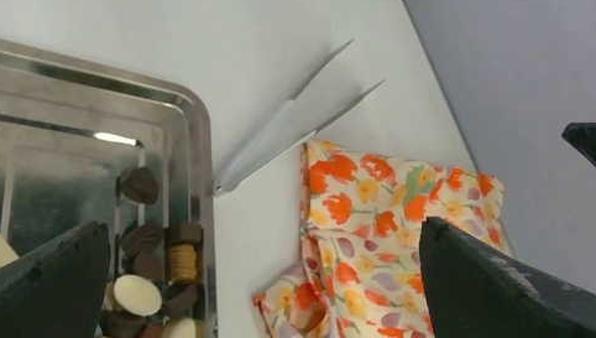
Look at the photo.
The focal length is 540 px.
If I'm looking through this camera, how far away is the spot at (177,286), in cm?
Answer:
44.1 centimeters
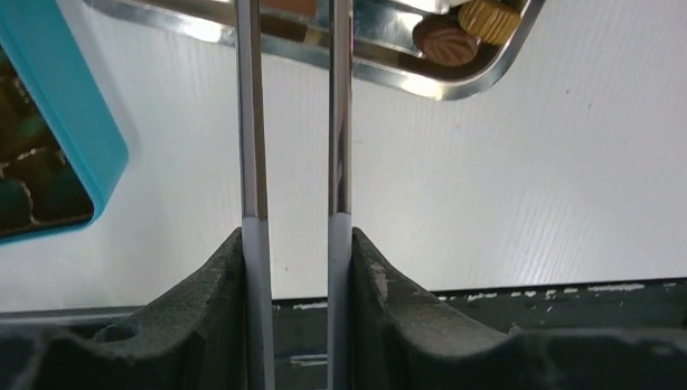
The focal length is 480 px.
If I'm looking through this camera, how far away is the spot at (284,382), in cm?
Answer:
45.6 centimeters
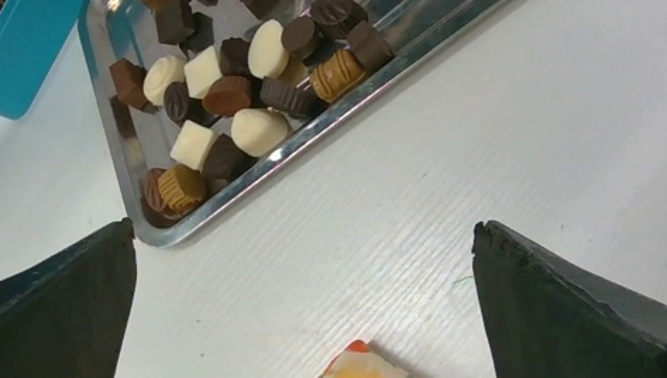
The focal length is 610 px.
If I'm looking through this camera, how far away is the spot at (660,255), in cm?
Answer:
26.1 centimeters
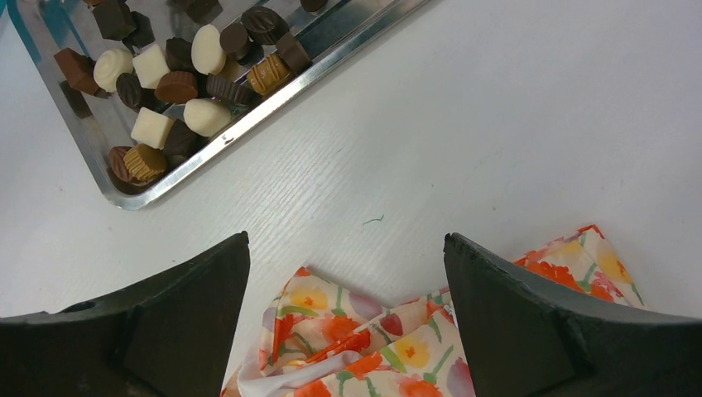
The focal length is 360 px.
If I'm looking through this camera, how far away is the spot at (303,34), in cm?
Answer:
27.9 centimeters
